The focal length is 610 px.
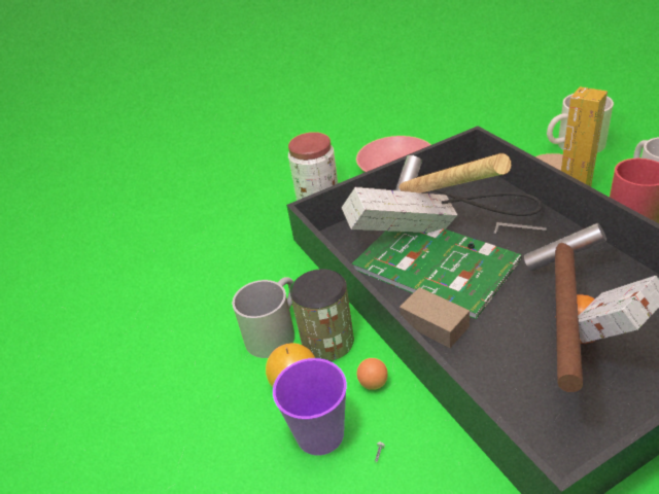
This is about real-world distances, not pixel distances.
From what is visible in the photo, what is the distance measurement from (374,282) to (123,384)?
0.392 metres

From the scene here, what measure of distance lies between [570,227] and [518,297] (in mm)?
189

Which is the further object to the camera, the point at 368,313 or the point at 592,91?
the point at 592,91

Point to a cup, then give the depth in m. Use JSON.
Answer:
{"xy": [313, 397], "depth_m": 0.747}

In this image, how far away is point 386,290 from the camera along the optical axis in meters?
0.921

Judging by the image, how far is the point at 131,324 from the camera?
36.86 inches

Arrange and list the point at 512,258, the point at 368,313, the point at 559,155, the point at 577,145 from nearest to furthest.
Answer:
the point at 368,313
the point at 512,258
the point at 577,145
the point at 559,155

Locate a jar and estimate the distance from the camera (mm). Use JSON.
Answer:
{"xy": [311, 164], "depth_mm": 1012}

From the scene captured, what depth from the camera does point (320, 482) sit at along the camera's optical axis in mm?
694

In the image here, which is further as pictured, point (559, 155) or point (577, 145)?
point (559, 155)

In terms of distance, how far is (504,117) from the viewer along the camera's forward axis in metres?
1.292

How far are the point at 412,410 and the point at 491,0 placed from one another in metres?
1.517

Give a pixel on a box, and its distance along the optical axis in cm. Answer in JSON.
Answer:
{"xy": [583, 133], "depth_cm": 96.7}

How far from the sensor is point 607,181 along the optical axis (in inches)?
42.17

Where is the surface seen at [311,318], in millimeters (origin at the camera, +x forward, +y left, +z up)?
(776, 23, -91)

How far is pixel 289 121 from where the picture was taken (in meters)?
1.399

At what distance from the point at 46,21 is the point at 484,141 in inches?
74.86

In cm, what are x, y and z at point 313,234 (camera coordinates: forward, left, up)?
(93.8, 2.5, 2.0)

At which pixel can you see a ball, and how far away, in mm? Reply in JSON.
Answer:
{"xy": [372, 374], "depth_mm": 761}

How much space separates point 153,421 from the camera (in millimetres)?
789

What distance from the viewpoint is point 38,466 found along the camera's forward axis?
29.80 inches
